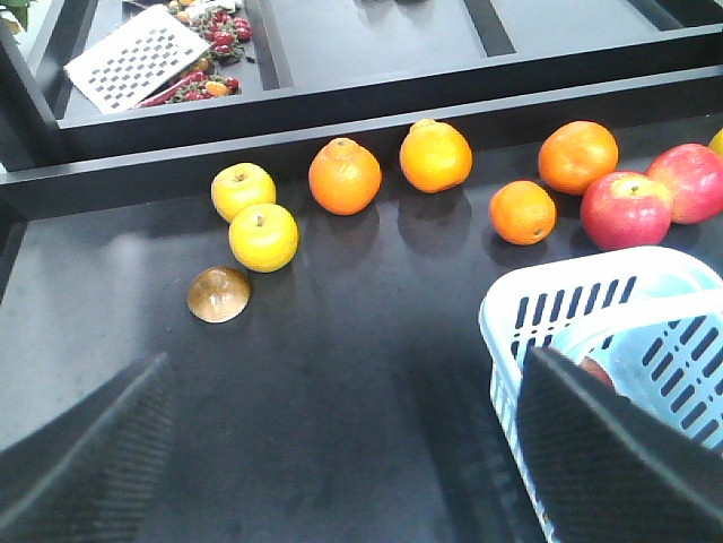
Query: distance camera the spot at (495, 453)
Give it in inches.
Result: Estimated at 20.4 inches.
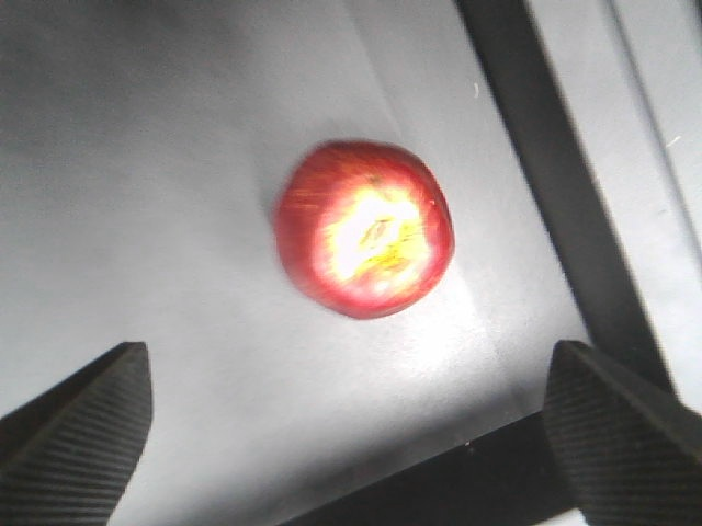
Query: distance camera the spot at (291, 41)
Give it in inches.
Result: Estimated at 9.1 inches.
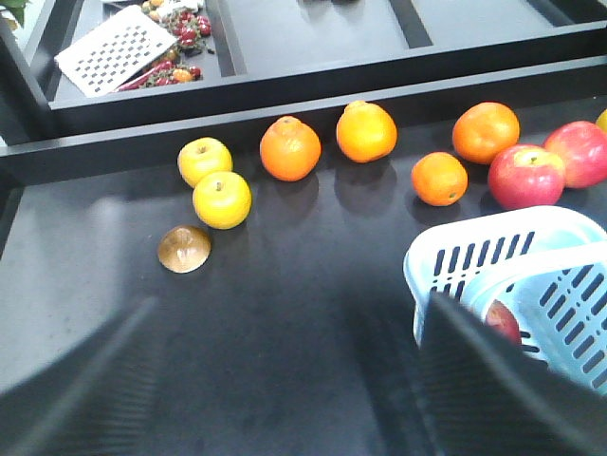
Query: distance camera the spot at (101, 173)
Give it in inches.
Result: Estimated at 30.2 inches.
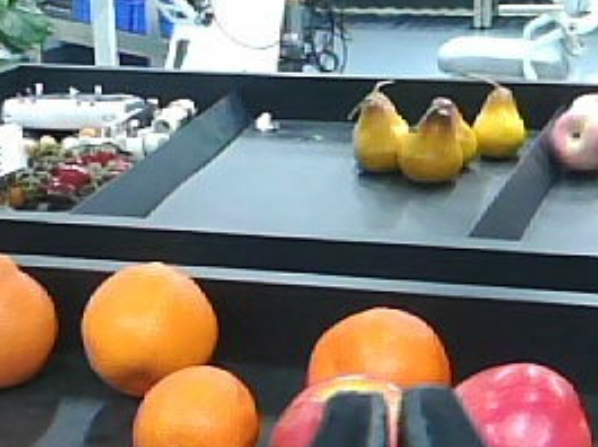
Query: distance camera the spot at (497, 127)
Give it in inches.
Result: Estimated at 54.0 inches.
